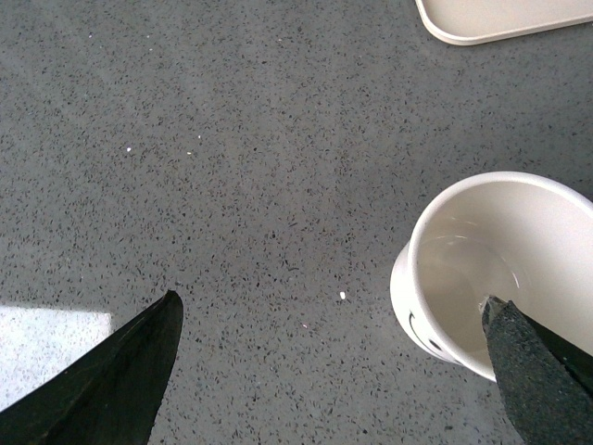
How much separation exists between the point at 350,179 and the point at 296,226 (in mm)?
52

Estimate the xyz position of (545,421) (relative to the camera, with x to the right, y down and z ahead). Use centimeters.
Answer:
(5.3, 4.1, 7.8)

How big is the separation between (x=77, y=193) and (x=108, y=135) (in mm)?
53

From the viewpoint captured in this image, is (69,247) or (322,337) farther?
(69,247)

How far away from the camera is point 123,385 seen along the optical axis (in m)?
0.073

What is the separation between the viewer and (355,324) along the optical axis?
0.781ft

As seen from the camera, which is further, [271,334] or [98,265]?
[98,265]

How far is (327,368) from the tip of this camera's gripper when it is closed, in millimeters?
147

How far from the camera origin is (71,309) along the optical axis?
0.255 metres

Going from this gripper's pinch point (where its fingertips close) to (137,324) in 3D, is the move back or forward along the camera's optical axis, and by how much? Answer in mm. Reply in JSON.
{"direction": "back", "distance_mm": 18}

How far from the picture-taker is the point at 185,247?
0.261 meters

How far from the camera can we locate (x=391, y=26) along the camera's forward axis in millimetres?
306

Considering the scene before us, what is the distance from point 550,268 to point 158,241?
246 mm

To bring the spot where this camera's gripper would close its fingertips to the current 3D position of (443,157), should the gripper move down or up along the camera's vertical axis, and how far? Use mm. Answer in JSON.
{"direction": "up", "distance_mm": 73}

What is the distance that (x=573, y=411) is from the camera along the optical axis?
71mm

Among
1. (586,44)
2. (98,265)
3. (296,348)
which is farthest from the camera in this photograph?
(586,44)

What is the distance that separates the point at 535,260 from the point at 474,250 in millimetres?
37

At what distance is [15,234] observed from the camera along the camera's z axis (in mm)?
278

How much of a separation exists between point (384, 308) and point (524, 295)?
3.39 inches

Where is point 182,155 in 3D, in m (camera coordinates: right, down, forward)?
(-0.087, -0.056, 0.285)

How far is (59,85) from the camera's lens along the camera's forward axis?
0.322 metres

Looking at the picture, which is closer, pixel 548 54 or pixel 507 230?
pixel 507 230

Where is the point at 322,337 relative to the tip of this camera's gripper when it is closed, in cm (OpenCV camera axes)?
(0.9, 4.9, 13.6)

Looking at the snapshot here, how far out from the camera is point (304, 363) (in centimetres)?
23.4

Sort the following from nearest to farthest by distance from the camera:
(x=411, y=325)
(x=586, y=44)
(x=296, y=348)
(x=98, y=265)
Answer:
(x=411, y=325) < (x=296, y=348) < (x=98, y=265) < (x=586, y=44)

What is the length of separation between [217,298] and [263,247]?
4.6cm

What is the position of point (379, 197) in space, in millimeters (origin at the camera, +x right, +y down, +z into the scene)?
(59, -21, 260)
